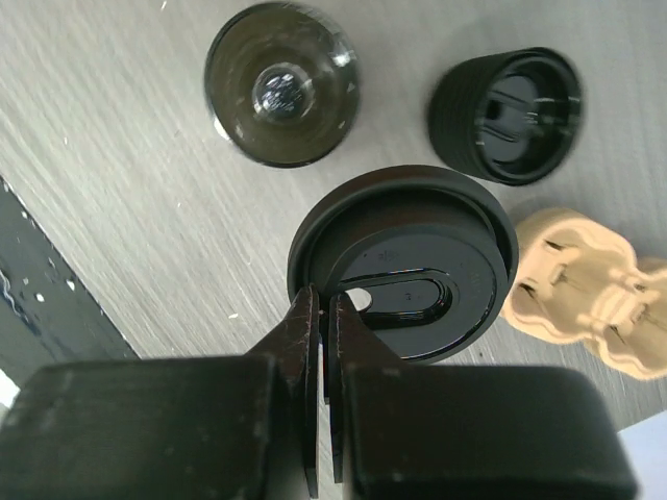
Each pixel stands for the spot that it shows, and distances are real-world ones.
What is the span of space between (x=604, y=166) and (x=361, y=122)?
23.3 cm

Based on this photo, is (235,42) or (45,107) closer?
(235,42)

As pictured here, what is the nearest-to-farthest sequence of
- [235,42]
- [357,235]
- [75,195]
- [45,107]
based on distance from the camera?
[357,235] < [235,42] < [45,107] < [75,195]

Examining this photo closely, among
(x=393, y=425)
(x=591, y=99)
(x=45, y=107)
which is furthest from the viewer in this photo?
(x=591, y=99)

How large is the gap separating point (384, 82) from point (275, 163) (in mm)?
137

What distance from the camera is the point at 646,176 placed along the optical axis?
1.252ft

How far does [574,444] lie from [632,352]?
44.5 centimetres

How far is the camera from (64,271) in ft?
1.118

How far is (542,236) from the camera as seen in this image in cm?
31.5

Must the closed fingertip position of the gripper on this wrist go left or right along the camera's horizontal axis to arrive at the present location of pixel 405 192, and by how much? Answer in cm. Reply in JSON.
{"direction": "right", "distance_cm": 2.6}

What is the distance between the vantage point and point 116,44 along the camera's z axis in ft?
0.958

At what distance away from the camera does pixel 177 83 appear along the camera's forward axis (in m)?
0.305

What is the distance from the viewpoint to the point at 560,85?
0.273 m

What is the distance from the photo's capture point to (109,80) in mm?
299

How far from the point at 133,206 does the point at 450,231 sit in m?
0.286

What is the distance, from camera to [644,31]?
13.29 inches

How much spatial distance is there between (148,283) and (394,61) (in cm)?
27.6

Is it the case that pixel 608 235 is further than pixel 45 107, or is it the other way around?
pixel 608 235

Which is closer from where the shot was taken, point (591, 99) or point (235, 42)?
point (235, 42)

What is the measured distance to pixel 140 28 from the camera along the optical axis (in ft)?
0.953

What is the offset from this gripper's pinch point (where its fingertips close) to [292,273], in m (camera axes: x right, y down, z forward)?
(-0.013, -0.009, -0.002)

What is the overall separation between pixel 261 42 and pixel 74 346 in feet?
1.001

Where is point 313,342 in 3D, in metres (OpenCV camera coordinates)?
(-0.005, 0.022, 0.095)

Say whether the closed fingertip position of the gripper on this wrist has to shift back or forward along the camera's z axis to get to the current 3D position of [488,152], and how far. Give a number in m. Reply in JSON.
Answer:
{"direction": "forward", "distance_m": 0.138}

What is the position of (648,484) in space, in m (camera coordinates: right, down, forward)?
(0.360, 0.270, 0.465)

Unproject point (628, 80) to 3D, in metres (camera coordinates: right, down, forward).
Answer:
(0.254, -0.146, 0.349)

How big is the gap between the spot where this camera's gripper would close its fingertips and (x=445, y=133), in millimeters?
202
